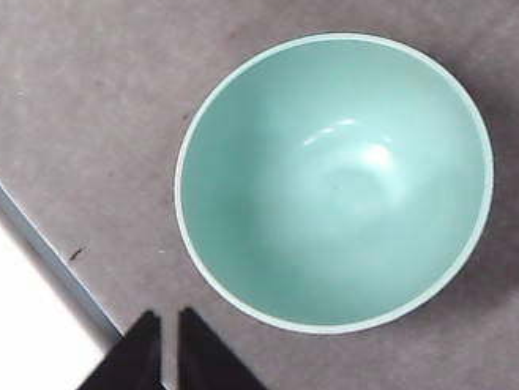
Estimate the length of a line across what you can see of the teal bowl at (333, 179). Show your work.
True size ≈ 12.3 cm
Edges: (175, 183), (491, 183)
Size in the image = 491 - 175 = 316 px
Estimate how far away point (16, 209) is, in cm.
39.6
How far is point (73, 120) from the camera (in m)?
0.396
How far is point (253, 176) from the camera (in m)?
0.328
